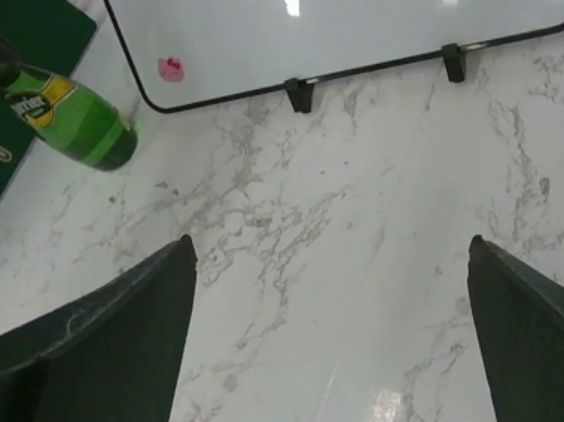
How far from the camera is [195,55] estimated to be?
1.818 feet

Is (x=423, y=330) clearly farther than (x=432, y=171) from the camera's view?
No

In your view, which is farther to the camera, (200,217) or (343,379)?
(200,217)

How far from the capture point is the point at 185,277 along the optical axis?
0.470ft

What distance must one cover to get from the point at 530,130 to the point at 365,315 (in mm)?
192

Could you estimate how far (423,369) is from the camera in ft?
1.335

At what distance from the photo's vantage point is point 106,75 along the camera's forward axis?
702 millimetres

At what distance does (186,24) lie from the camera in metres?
0.542

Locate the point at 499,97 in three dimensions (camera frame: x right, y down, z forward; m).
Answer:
(0.177, -0.093, 0.455)

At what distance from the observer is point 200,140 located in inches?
23.24

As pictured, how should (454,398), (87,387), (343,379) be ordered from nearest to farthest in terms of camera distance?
(87,387), (454,398), (343,379)

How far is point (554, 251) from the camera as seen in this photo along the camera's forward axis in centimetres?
39.3

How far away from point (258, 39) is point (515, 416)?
46.1cm

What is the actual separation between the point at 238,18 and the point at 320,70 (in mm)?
88

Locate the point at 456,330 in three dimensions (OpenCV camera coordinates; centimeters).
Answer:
(12.3, 8.4, 40.5)

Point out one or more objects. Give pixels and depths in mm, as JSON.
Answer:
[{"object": "bottle", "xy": [78, 121], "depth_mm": 563}]

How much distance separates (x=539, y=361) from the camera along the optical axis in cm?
9.6

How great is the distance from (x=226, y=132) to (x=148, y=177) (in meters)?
0.095
